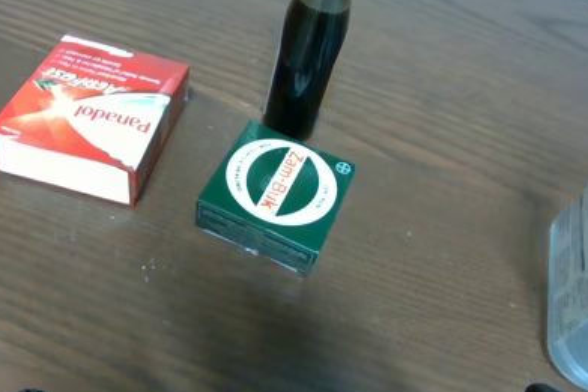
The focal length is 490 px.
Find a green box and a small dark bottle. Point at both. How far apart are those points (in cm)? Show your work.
Green box: at (268, 202), depth ≈ 23.4 cm
Small dark bottle: at (319, 12), depth ≈ 23.4 cm
Offset across the image ≈ 9.4 cm
Depth offset = 23.4 − 23.4 = 0.0 cm
Straight-line distance = √(offset across the image² + depth offset²) = √(9.4² + 0.0²) = 9.4 cm
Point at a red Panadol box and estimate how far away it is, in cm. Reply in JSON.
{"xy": [81, 126], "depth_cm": 23.4}
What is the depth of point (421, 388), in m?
0.220
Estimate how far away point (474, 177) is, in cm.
30.9
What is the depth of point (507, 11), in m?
0.454
